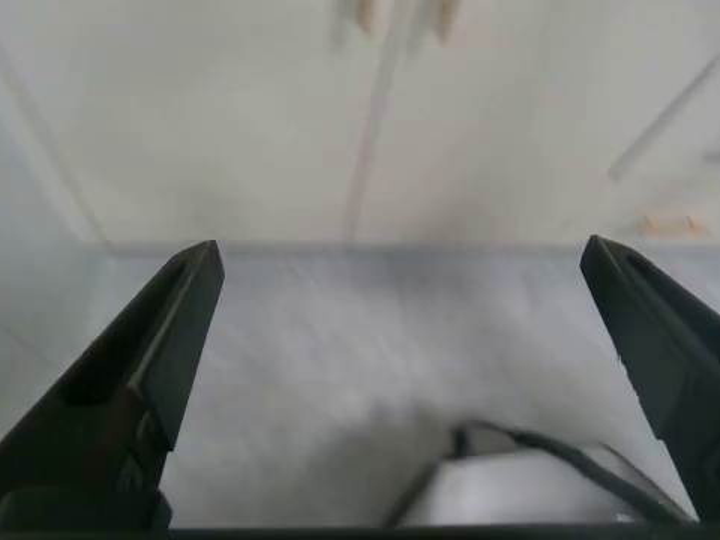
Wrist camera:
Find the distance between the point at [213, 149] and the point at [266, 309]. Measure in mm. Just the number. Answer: 369
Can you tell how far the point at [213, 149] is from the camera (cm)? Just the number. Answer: 66
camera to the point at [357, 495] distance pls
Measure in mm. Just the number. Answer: 804
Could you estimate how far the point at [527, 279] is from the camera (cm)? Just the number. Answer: 107
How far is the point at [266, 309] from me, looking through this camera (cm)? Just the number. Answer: 94
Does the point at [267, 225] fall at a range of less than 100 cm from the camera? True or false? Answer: true
